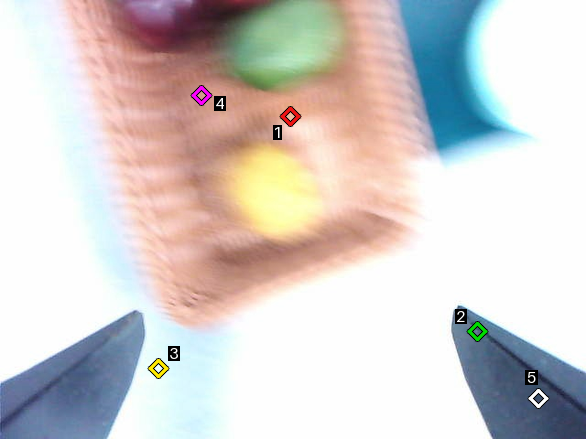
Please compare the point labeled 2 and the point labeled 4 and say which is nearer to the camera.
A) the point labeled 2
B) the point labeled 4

A

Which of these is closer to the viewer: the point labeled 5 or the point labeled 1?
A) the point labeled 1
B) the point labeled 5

B

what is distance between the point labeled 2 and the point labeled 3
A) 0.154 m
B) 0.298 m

B

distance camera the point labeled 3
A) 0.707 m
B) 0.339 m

B

